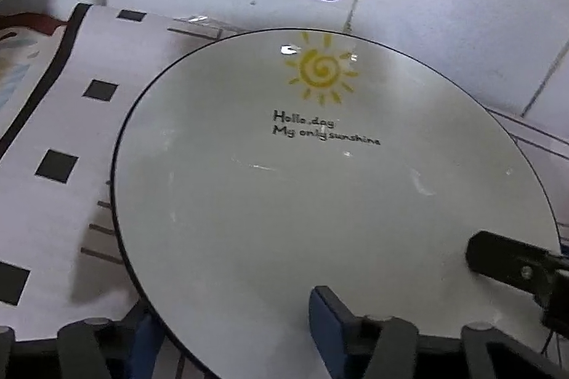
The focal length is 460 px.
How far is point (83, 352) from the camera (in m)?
0.083
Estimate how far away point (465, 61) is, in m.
0.260
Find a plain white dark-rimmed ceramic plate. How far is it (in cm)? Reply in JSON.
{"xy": [281, 164], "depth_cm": 18.9}
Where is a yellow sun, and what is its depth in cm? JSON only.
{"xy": [326, 72], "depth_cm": 21.5}
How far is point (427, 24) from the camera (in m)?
0.247
